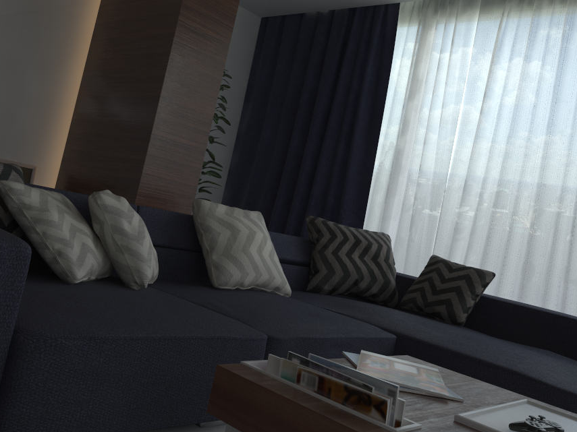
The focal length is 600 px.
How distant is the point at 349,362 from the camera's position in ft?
5.21

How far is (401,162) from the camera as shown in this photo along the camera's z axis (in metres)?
4.50

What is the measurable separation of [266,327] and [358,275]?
1395mm

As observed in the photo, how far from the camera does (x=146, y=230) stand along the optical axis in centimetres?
231

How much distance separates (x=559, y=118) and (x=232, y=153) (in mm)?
2939

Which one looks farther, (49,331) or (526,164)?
(526,164)

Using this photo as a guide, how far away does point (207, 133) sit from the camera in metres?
4.06

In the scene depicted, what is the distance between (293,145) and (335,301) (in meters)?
2.25

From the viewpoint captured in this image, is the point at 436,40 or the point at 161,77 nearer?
the point at 161,77

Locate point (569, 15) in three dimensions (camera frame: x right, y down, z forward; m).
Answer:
(1.83, -1.31, 3.78)

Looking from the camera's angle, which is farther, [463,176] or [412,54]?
[412,54]

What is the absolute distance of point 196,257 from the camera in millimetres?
2845

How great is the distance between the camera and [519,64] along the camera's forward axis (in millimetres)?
4035

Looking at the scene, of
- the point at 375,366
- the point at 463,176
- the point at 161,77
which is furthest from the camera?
the point at 463,176

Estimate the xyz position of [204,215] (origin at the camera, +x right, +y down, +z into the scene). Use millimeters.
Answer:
(-389, -4, 2762)

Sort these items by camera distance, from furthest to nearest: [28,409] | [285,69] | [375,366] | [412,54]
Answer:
[285,69] > [412,54] > [375,366] > [28,409]

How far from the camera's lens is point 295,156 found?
16.7ft

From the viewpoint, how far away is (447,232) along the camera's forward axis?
4.20 m

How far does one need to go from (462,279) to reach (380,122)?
1730mm

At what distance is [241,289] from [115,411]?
121 centimetres

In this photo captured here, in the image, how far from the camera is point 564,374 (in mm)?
2410

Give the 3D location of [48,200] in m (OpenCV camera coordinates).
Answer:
(-0.81, -0.05, 2.04)

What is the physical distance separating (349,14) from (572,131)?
7.07 feet
